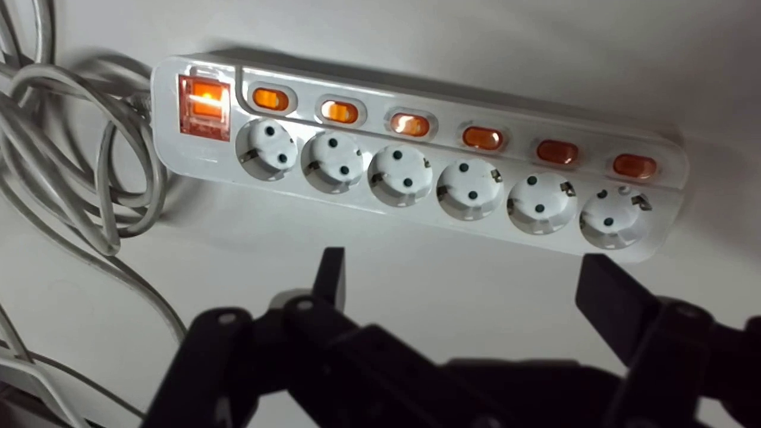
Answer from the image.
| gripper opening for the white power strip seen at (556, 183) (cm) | 7.6 |
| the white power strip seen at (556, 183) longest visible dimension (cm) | 31.6 |
